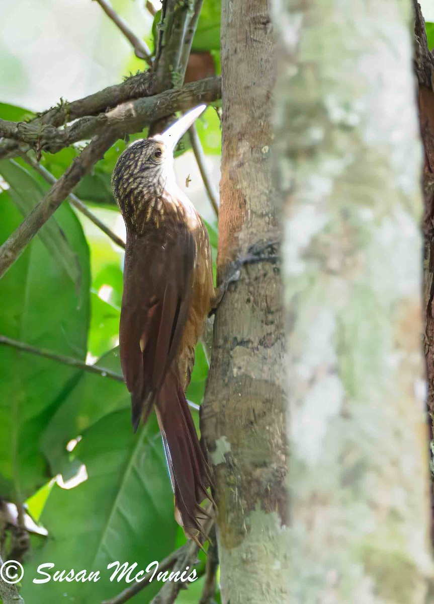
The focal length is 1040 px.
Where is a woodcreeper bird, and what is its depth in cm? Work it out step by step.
Pixel: (163, 307)
Endpoints: (151, 138), (187, 534)
Apparent size = sqrt((187 - 151)^2 + (534 - 138)^2) = 398 px
Actual size: about 20.5 cm
Distance = focal length * actual size / apparent size = 1040 * 20.5 / 398 = 53.6 cm
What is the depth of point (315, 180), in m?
0.312
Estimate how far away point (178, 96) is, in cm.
55.9
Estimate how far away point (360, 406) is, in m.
0.303
